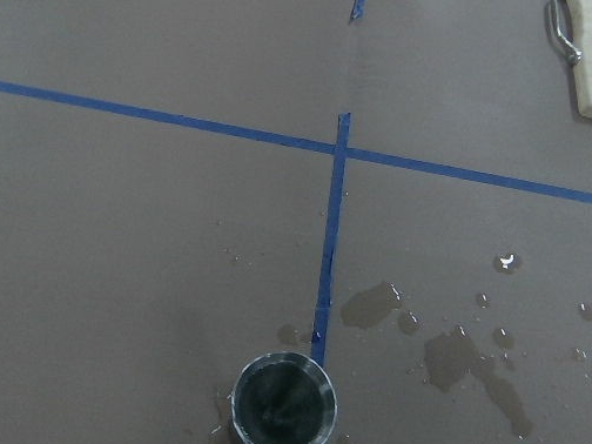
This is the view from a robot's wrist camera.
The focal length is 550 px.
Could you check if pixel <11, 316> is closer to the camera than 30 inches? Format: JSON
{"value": true}
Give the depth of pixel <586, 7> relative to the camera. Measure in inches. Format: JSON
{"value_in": 21.4}
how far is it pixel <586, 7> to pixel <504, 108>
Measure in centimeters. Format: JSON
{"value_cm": 15.6}
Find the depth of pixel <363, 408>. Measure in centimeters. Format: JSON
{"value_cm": 36.5}
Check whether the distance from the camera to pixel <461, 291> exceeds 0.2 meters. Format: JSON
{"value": true}
